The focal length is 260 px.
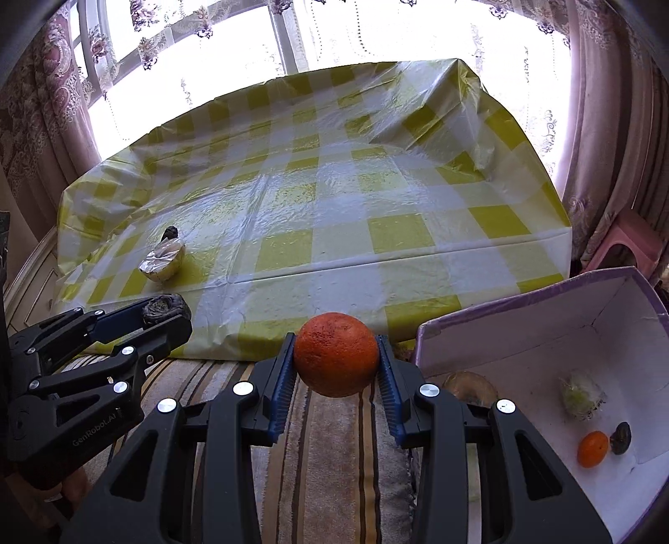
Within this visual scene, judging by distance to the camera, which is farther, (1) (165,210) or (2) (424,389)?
(1) (165,210)

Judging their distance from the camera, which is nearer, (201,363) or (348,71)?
(201,363)

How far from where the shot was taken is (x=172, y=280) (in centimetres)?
25.8

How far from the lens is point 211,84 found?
0.504 metres

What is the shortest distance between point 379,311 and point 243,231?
19.7 cm

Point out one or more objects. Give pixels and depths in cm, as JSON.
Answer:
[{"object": "striped rug", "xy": [335, 460], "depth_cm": 12.3}]

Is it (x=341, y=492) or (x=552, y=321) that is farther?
(x=552, y=321)

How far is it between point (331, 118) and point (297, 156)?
0.148 metres

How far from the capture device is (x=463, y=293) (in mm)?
180

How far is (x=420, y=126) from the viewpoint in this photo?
34.3 cm

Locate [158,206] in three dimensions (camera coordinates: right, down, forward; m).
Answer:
(-0.390, -0.155, 0.450)

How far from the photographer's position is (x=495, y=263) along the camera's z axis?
0.631 ft

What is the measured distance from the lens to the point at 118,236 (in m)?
0.405

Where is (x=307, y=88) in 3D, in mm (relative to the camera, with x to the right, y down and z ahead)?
(-73, -477, 521)

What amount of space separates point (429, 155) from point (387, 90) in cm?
23.7

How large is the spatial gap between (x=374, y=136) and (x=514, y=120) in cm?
25.9

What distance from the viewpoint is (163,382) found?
0.158 m

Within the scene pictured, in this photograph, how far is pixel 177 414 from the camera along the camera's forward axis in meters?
0.060
